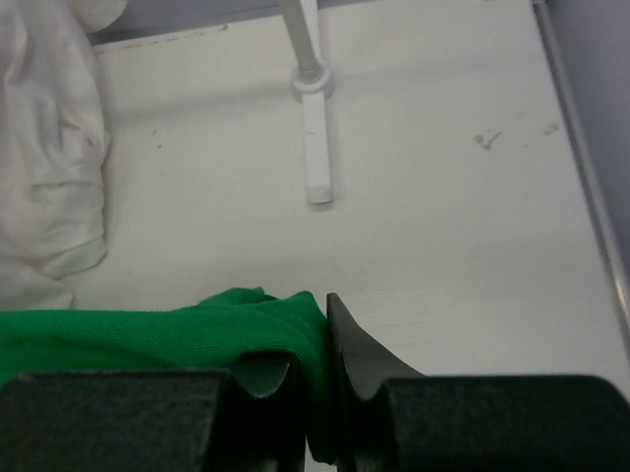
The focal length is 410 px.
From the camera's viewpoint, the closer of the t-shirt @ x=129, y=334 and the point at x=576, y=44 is the t-shirt @ x=129, y=334.
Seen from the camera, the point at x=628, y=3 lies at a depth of 17.6 inches.
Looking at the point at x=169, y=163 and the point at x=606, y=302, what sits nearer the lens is the point at x=606, y=302.
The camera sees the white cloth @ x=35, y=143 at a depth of 19.0 inches.
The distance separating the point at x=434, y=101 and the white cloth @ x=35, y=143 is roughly 19.5 inches.
